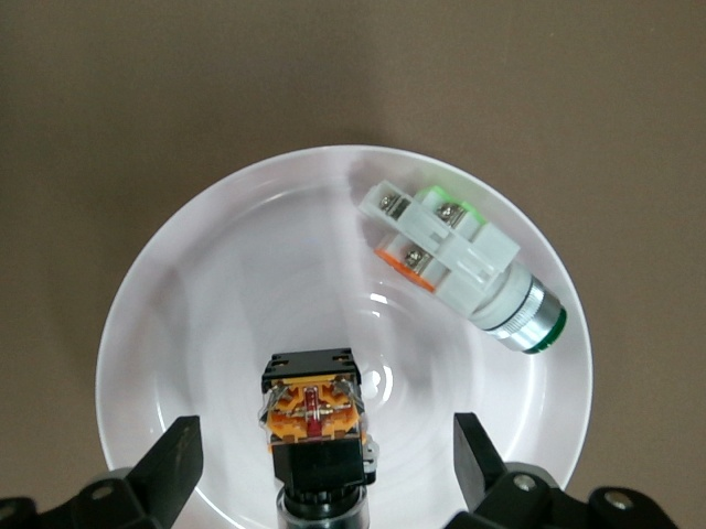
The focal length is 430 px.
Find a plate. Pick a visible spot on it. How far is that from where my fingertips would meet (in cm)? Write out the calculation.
Where the fingertips would meet: pixel (327, 421), depth ≈ 16.4 cm
Plate: pixel (263, 269), depth ≈ 16.6 cm
Ahead = object depth - fingertip depth = 16.6 - 16.4 = 0.2 cm
Right of the fingertips ≈ -2.5 cm
Down from the fingertips ≈ -5.8 cm
Straight-line distance = √(ahead² + right² + down²) = √(0.2² + (-2.5)² + (-5.8)²) = 6.3 cm
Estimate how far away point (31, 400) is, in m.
0.168
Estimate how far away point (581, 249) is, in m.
0.179
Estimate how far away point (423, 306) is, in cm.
17.4
